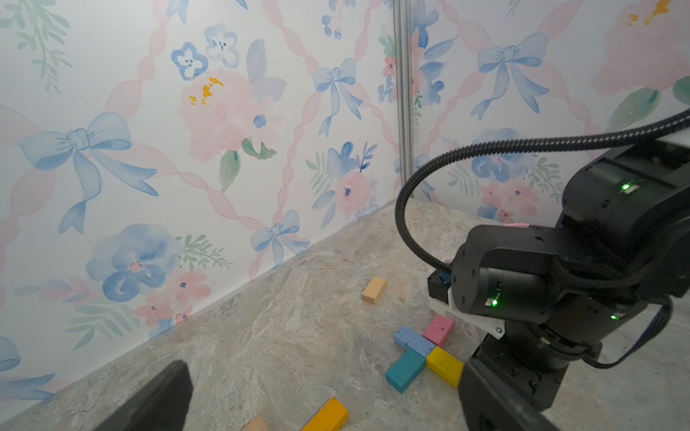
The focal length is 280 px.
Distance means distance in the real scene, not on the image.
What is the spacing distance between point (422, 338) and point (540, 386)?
20.4 cm

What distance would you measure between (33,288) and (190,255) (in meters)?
0.240

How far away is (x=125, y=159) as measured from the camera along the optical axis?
482mm

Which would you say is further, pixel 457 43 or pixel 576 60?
pixel 457 43

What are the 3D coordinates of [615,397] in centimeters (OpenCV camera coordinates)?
(33.6, 21.2, 37.7)

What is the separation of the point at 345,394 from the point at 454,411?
0.477 feet

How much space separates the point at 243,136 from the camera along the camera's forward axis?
24.19 inches

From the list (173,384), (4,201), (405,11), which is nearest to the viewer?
(173,384)

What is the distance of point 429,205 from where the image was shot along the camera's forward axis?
88.7 centimetres

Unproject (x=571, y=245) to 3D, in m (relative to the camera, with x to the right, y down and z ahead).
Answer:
(0.170, 0.021, 0.225)

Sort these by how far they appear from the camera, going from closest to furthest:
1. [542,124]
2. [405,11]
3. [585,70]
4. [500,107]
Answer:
[585,70], [542,124], [500,107], [405,11]

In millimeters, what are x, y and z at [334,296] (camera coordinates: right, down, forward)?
(-24, 158, 589)

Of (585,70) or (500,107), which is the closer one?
(585,70)

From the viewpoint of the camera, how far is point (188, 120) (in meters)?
0.537

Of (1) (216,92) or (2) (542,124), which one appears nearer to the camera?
(1) (216,92)

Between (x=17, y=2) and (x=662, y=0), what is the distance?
972mm

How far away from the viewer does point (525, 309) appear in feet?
0.731

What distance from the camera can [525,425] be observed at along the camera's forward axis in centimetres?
6.9

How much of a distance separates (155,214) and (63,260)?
6.05 inches

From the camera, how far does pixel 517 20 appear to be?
24.69 inches

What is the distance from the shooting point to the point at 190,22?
0.501 m

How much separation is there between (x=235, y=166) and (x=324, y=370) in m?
0.430

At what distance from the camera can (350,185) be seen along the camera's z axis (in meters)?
0.862
